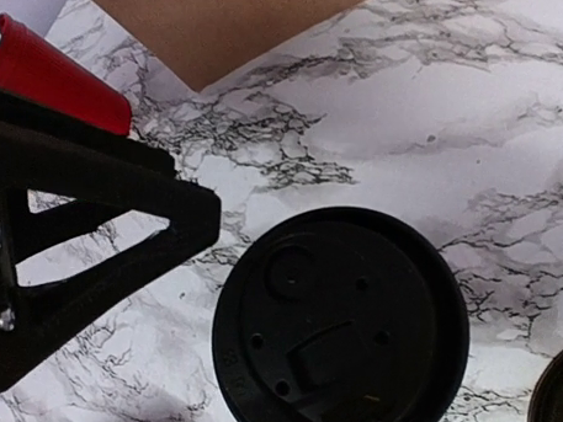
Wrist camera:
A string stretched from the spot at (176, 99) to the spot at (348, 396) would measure 31.7 centimetres.
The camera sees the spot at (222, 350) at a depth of 13.3 centimetres.
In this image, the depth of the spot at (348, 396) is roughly 11.3 centimetres.
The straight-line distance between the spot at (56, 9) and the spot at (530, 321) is 79.0 centimetres.
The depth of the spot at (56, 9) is 61.6 centimetres.
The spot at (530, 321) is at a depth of 19.7 centimetres.
